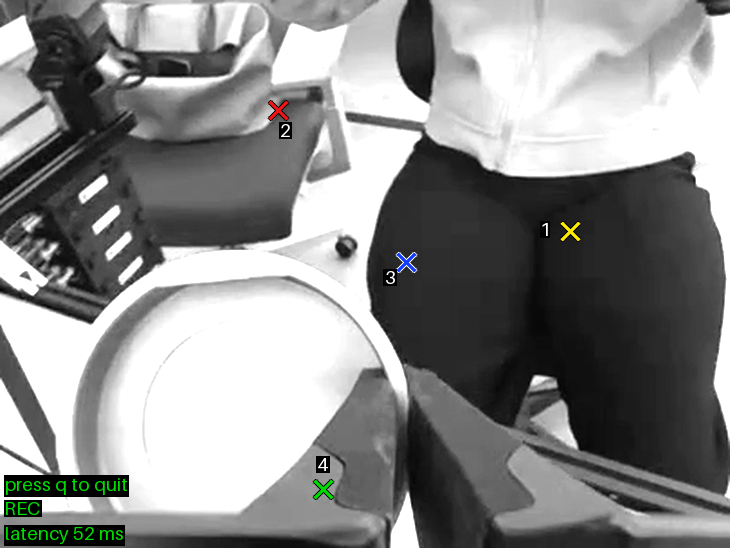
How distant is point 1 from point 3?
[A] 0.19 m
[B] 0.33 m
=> [A]
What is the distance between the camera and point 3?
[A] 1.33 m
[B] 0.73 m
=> [B]
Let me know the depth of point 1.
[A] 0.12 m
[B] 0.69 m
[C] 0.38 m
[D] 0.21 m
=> [B]
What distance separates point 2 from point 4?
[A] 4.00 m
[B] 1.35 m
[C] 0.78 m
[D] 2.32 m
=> [B]
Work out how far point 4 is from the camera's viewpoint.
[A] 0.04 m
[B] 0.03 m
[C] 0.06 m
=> [C]
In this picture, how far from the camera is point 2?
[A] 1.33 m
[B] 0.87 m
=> [A]
